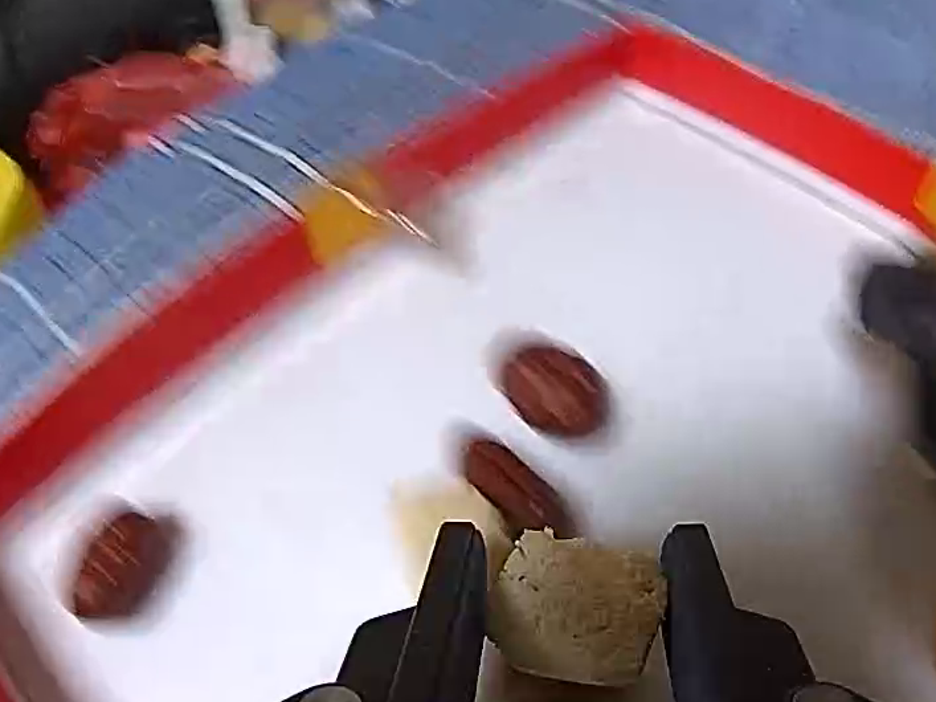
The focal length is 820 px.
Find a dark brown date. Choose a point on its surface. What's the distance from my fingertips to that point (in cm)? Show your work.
Where the fingertips would meet: pixel (553, 556), depth ≈ 13.1 cm
Dark brown date: pixel (547, 382), depth ≈ 17.5 cm
Forward = object depth − fingertip depth = 17.5 − 13.1 = 4.4 cm
Right of the fingertips ≈ -0.1 cm
Down from the fingertips ≈ -2.7 cm
Straight-line distance = √(forward² + right² + down²) = √(4.4² + (-0.1)² + (-2.7)²) = 5.2 cm
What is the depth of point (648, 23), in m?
0.30
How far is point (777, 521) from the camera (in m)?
0.17
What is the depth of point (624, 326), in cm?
20.3
